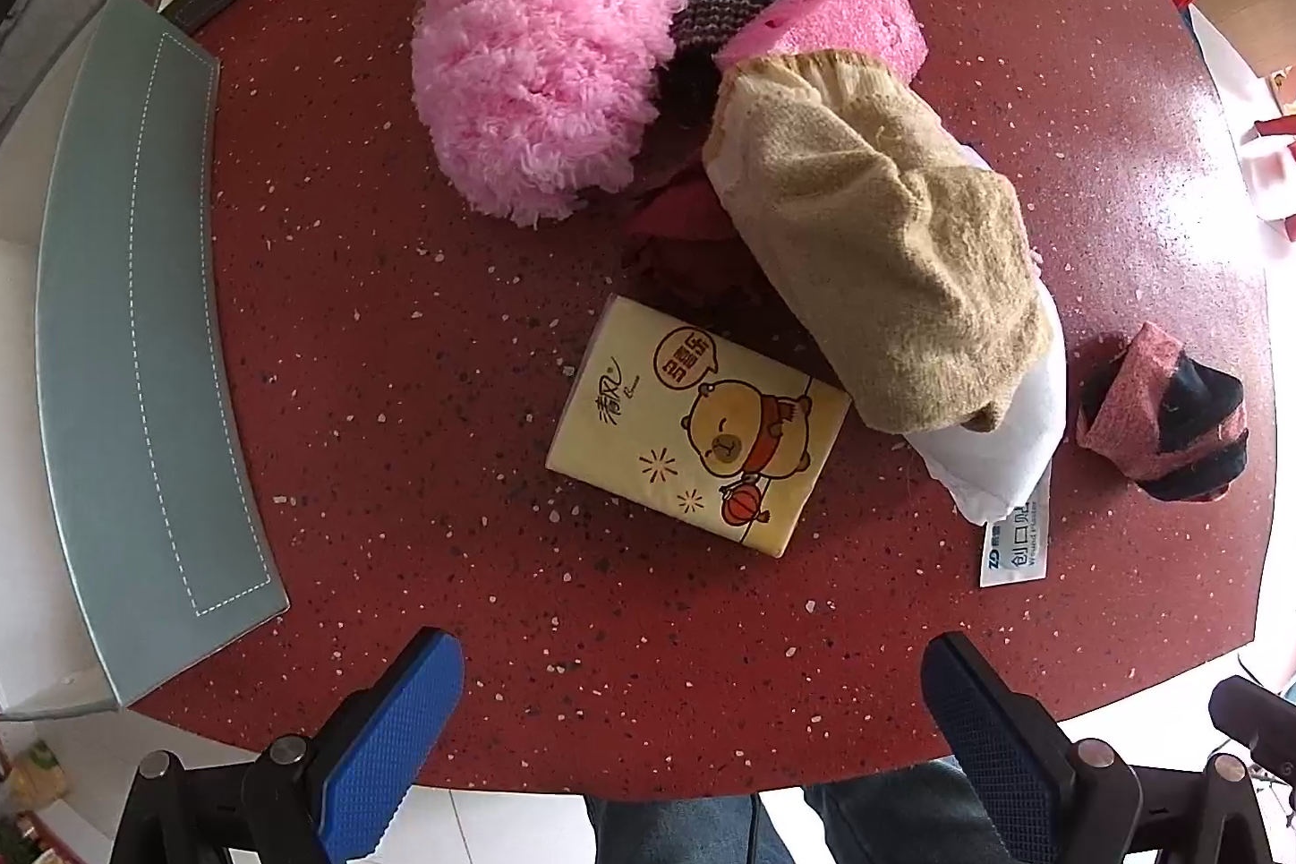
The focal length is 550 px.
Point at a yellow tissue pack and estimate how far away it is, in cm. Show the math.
Pixel: (681, 422)
Endpoints: (575, 379), (817, 475)
Size in pixels = sqrt((817 - 575)**2 + (475 - 379)**2) = 260 px
True size ~ 7.5 cm
Depth = focal length * true size / size in pixels = 550 * 7.5 / 260 = 15.9 cm
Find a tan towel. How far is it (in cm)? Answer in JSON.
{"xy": [895, 248], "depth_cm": 8.3}
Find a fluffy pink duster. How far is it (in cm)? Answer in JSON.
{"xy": [497, 94], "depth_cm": 10.9}
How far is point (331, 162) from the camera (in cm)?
15.8
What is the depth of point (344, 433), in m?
0.171
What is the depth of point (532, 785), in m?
0.185
